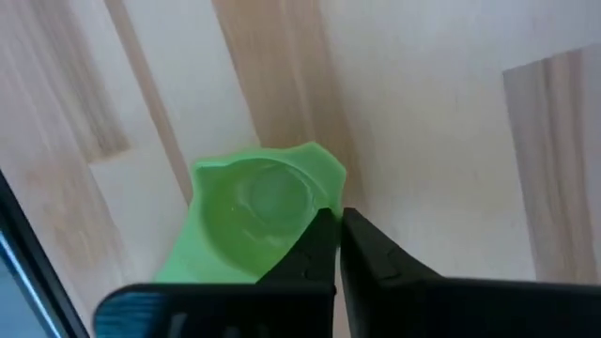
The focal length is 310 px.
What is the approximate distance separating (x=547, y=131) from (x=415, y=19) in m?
0.057

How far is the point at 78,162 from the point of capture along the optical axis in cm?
13.9

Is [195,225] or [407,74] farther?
[195,225]

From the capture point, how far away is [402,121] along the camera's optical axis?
10.7 cm

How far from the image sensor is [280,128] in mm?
116

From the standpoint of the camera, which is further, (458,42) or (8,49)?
(8,49)

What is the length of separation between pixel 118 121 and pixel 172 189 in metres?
0.036

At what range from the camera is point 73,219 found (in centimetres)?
14.8

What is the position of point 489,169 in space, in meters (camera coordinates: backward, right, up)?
(-0.106, 0.065, 0.001)

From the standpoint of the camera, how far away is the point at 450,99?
10.3 cm

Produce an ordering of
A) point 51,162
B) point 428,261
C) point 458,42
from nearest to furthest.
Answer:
point 458,42 → point 428,261 → point 51,162

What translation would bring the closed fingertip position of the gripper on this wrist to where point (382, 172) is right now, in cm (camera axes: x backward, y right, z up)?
(-0.4, 1.9, 1.8)

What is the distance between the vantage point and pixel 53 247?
15.6 cm

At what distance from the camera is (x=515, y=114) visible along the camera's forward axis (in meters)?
0.100

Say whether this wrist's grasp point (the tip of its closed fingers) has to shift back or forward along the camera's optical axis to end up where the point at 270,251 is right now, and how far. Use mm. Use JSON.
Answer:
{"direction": "forward", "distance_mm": 18}

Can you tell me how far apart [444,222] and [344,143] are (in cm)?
4.8

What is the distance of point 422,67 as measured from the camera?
101 mm

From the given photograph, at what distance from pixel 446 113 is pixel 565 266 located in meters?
0.072

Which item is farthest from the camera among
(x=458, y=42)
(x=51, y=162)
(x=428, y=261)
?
(x=51, y=162)

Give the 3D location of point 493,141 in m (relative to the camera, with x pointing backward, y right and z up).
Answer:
(-0.103, 0.065, 0.010)

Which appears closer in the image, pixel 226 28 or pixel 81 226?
pixel 226 28

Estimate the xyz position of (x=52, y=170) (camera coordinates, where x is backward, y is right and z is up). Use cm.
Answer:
(-14.3, -12.0, 0.0)

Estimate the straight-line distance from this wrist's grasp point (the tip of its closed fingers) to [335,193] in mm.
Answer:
11

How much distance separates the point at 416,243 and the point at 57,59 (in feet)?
0.544

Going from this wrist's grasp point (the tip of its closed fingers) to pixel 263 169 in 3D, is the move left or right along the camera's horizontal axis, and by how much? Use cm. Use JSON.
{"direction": "left", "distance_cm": 2.7}

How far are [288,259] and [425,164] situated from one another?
0.219ft

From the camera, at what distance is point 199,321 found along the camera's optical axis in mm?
35
